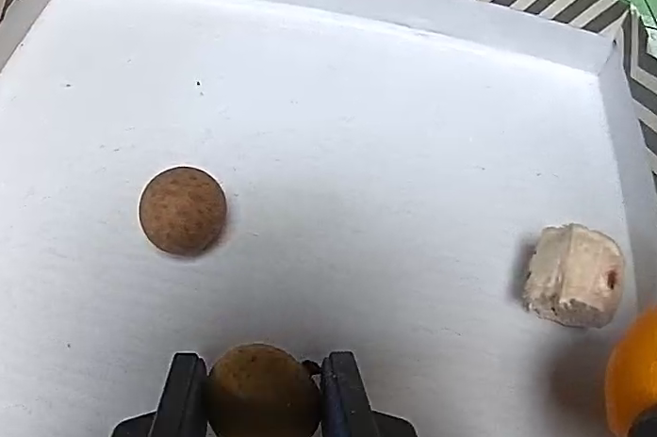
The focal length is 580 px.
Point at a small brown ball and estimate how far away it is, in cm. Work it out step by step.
Location: (182, 208)
Opposite edges: (182, 167), (182, 255)
Apparent size = 255 - 167 = 88 px
Physical size ~ 2.2 cm
Depth = focal length * physical size / apparent size = 580 * 2.2 / 88 = 14.5 cm
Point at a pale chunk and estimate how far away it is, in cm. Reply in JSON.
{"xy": [574, 280], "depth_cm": 12.7}
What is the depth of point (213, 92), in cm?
18.4
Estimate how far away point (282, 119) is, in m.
0.18
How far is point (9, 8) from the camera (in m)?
0.18
